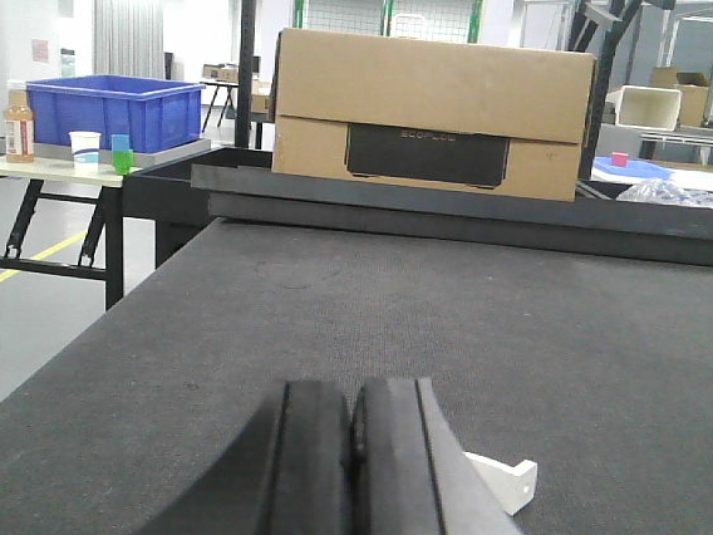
camera to the spot at (63, 153) longer than camera to the spot at (211, 276)? Return a boolean. True
Let me know the depth of the spot at (328, 415). I need it in centimetres. Leave out the unit. 9.8
Which is closer to where the photo was taken from, the spot at (320, 70) or the spot at (35, 155)? spot at (320, 70)
Need depth of the spot at (524, 466) from the camera. I need it in centimetres. Leave out the unit. 38.0
